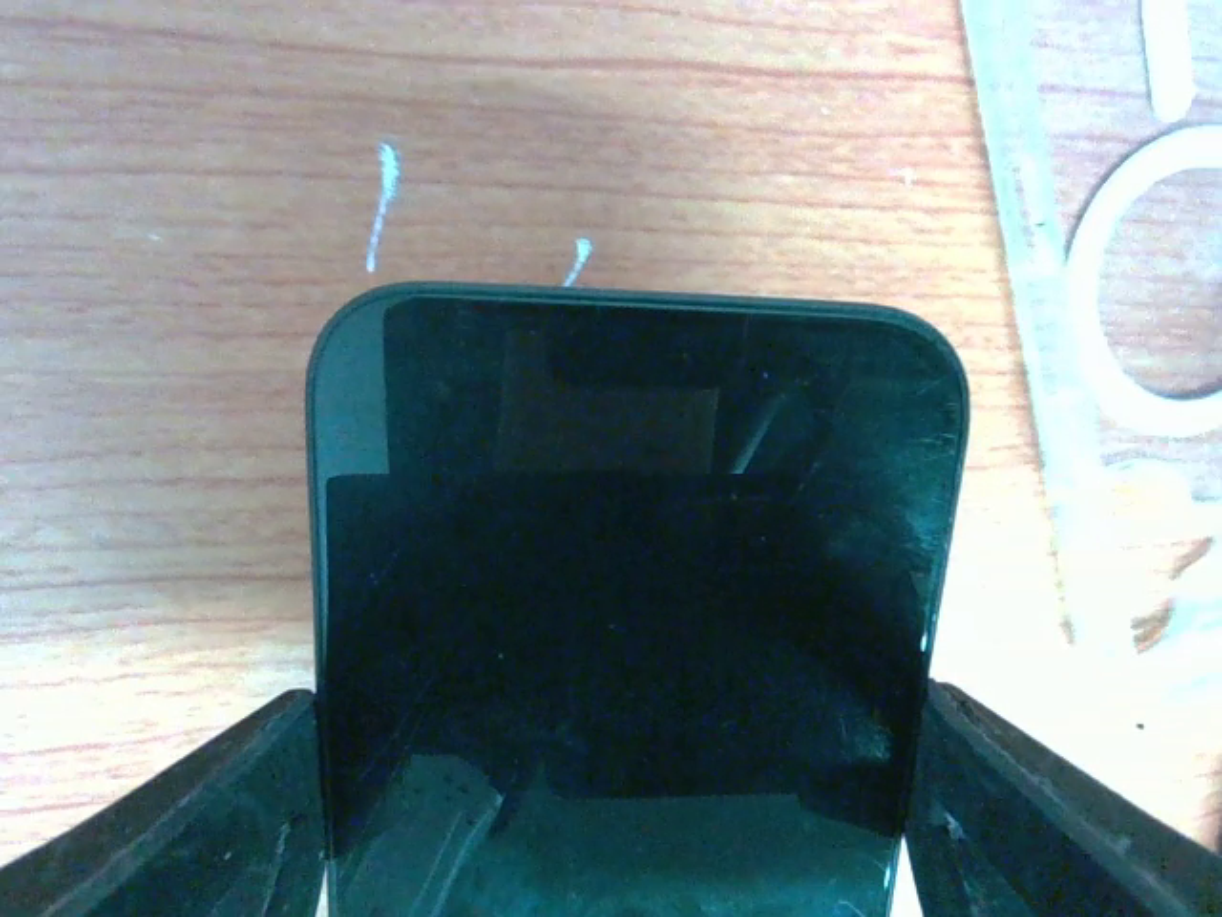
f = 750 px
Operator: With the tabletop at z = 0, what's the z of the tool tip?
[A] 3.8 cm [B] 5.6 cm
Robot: A
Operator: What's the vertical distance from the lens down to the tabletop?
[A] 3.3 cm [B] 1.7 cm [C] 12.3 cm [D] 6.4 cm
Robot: C
